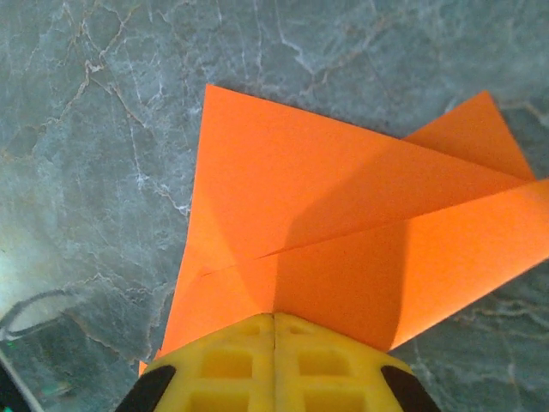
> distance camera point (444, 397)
6.9 centimeters.
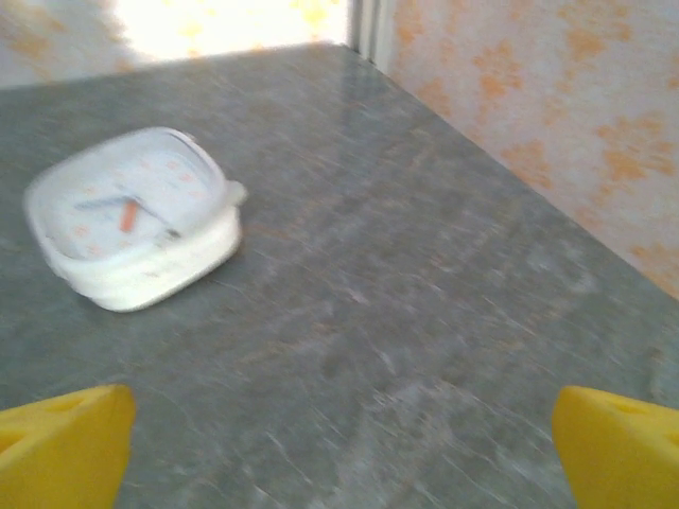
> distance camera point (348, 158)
32.2 centimeters.
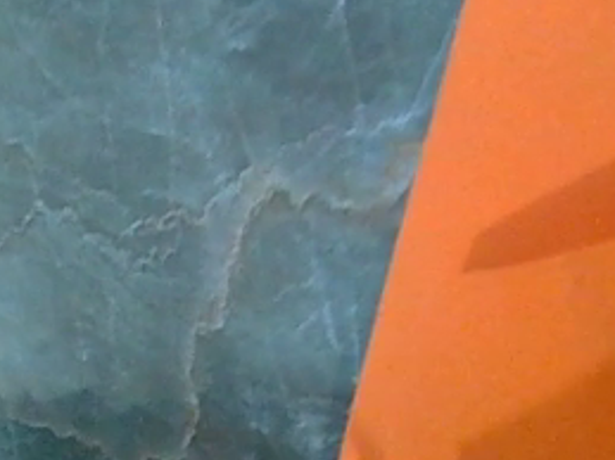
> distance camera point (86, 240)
14.0 centimeters.
